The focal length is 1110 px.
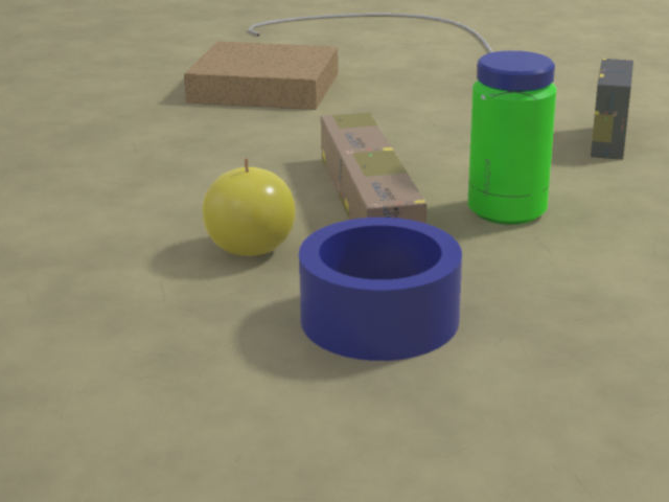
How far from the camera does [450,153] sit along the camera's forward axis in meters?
0.96

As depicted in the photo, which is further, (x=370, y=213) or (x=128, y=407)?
(x=370, y=213)

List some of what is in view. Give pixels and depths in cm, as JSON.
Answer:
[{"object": "box", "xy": [612, 109], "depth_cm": 92.8}]

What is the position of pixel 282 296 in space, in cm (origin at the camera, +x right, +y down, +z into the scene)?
(-3.4, 3.0, 73.6)

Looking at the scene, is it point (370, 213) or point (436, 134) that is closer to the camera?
point (370, 213)

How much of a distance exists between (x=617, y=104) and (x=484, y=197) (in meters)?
0.18

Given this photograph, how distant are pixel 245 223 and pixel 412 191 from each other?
123 millimetres

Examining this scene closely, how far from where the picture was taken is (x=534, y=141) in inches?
31.40

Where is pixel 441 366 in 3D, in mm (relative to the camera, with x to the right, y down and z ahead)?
(63, 68, 656)

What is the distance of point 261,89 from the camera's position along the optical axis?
107.0 centimetres

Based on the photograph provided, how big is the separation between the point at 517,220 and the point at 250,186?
20.5 cm

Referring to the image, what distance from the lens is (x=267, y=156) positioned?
0.96m

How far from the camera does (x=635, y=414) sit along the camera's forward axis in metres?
0.61

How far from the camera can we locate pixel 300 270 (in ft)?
2.23

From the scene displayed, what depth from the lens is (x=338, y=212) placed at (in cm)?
85.4

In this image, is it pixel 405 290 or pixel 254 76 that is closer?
pixel 405 290

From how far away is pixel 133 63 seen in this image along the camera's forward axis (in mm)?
1213

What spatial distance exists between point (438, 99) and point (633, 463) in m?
0.59
